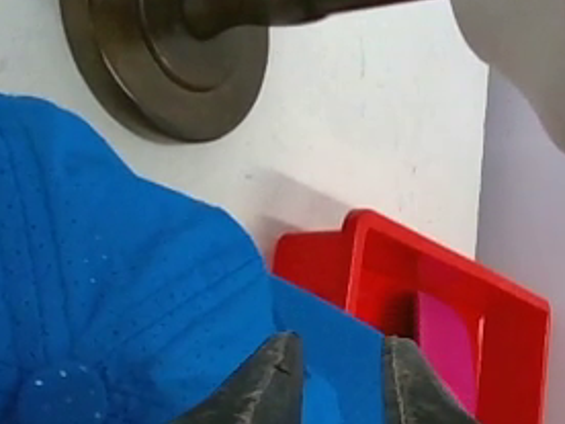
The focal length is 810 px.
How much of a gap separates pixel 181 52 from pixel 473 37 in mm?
189

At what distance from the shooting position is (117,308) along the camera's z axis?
16.8 cm

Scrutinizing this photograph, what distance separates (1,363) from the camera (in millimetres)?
149

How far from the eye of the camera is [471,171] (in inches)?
34.91

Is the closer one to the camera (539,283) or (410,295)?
(410,295)

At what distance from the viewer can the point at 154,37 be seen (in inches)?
18.11

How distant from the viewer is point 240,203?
0.557m

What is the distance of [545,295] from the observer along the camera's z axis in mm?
888

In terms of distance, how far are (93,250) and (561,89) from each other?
0.664ft

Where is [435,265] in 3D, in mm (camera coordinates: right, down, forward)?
(126, 44, 650)

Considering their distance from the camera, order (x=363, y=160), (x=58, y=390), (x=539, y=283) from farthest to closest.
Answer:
(x=539, y=283) > (x=363, y=160) > (x=58, y=390)

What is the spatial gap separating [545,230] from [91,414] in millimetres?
828

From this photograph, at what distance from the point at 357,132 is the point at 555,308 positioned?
0.360 metres

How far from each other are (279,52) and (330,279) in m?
0.175

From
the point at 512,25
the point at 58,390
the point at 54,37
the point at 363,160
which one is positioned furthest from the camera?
the point at 363,160

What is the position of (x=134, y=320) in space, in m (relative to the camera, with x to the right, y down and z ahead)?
(-0.030, 0.022, 0.168)

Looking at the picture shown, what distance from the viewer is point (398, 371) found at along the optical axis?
119mm

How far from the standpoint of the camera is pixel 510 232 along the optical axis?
36.45 inches

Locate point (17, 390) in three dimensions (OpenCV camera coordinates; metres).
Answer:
(-0.048, 0.032, 0.149)

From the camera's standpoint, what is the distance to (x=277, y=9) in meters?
0.446

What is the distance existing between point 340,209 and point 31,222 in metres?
0.508

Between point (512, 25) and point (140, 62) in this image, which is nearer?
point (512, 25)

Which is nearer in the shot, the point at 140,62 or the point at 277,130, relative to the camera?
the point at 140,62
